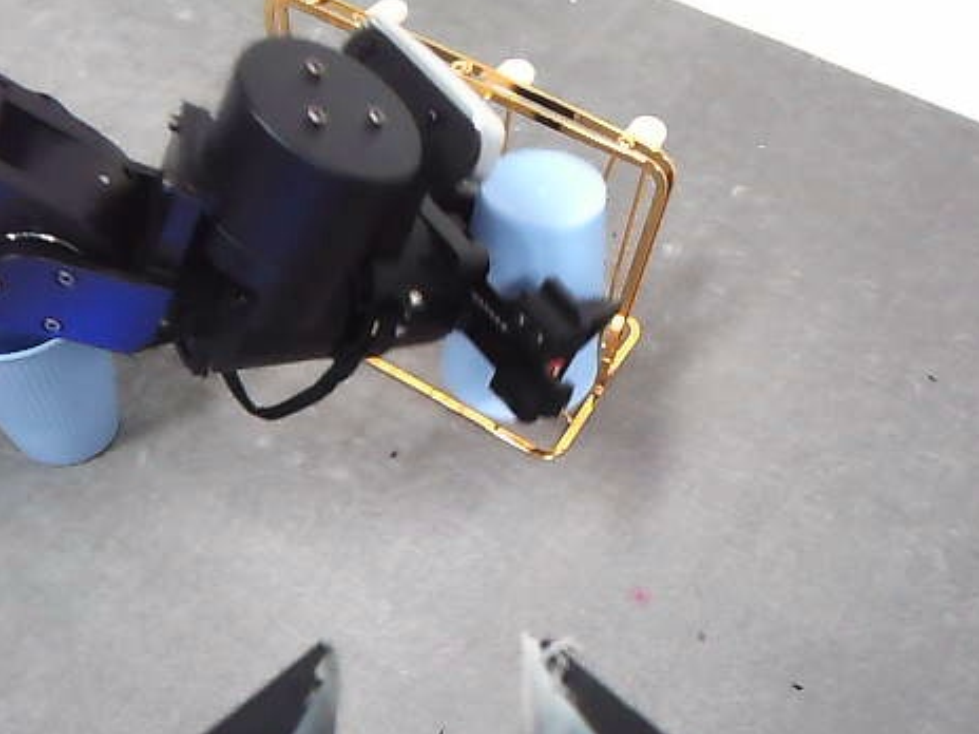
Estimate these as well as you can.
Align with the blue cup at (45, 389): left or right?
left
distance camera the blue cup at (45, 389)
0.452 m
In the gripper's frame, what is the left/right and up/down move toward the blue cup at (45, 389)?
left: 0.190 m, down: 0.050 m
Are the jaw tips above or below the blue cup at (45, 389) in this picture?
below
